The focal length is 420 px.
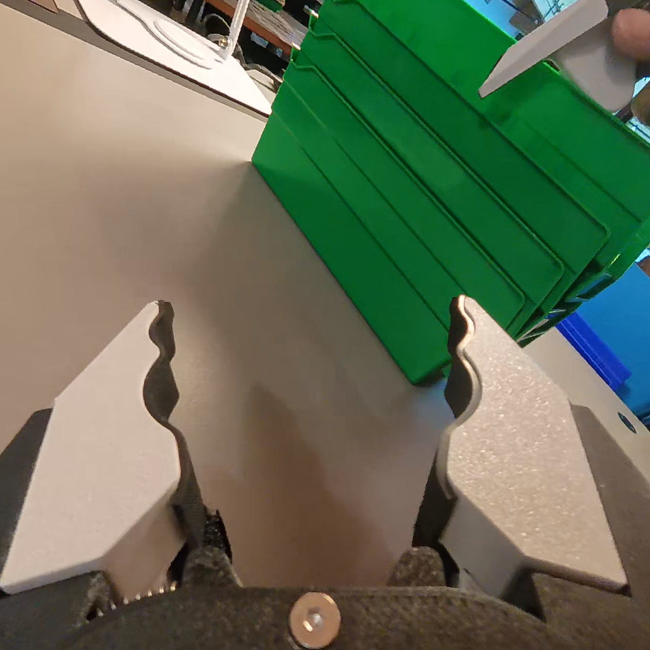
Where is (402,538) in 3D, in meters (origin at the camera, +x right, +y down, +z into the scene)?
(0.039, 0.109, 0.207)

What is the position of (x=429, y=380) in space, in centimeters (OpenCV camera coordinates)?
(8.4, 4.6, 33.2)

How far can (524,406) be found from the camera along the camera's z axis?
0.09 metres

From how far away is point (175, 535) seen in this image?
6.9 cm

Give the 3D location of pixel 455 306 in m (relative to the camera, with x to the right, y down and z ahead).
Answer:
(0.039, -0.005, 0.125)

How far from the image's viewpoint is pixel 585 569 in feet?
0.19

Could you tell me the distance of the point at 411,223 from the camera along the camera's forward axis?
0.956ft

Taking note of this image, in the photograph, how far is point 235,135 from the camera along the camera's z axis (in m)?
0.43

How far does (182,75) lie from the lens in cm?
44.3

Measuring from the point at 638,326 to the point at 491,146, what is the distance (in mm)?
815

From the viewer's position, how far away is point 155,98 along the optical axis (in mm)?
371

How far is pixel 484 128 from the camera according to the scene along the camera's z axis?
0.840 feet

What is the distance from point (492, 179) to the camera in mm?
255

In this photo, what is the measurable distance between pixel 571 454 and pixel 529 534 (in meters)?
0.02
